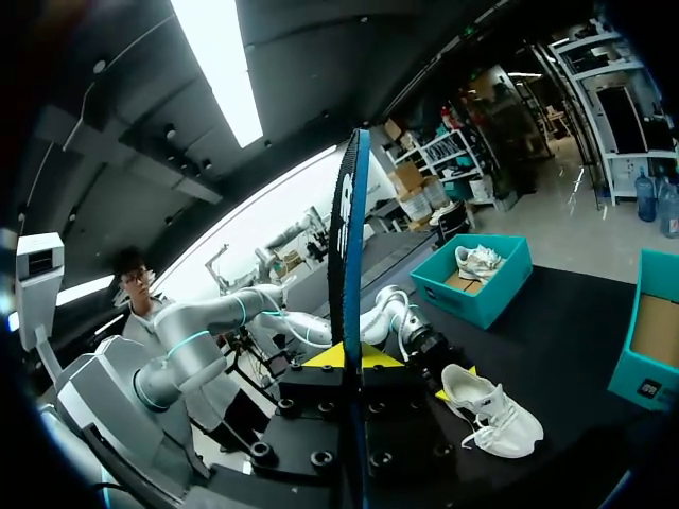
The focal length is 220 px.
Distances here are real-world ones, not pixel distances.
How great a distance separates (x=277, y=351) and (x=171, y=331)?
1894 mm

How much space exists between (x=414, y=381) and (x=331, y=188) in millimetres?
4918

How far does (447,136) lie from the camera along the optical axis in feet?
9.501

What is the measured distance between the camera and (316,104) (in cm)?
368.5

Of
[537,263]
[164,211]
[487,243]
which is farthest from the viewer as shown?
[164,211]

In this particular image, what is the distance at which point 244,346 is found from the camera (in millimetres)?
2256

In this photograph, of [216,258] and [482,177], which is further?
[482,177]

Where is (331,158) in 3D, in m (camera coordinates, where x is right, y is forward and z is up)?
(-0.516, 4.657, 2.324)

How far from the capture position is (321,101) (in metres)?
3.639

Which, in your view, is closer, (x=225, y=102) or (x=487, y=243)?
(x=487, y=243)

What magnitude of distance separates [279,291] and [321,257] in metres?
3.374

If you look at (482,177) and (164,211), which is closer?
(482,177)

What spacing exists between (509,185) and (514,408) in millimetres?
3453

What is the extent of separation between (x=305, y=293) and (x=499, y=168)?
3.222 metres

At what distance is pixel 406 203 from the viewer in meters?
2.856

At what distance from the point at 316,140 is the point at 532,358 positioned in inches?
207.19

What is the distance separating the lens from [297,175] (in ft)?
14.911

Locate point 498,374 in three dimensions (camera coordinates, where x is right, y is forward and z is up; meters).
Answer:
(0.350, 0.408, -0.277)

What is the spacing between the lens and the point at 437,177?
2.864 metres

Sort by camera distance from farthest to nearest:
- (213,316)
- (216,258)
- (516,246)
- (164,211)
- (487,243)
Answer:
(164,211) → (216,258) → (487,243) → (516,246) → (213,316)

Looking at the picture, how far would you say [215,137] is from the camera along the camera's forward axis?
2.620 m

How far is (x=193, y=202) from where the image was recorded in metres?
4.008

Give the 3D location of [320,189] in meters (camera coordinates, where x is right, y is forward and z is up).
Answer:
(-0.727, 4.647, 1.566)
